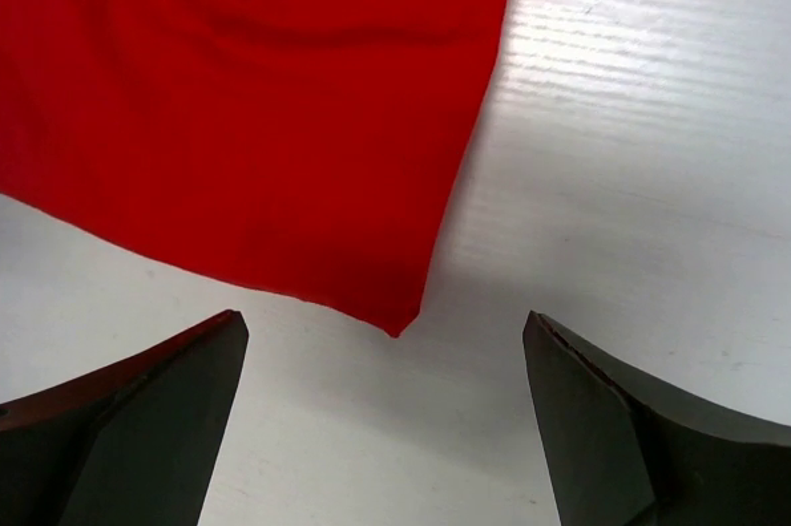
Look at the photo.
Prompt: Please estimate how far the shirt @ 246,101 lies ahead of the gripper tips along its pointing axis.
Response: 9.4 centimeters.

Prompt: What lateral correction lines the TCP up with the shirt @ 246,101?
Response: Left by 5.6 centimeters.

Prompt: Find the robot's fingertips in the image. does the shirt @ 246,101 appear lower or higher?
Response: Higher.

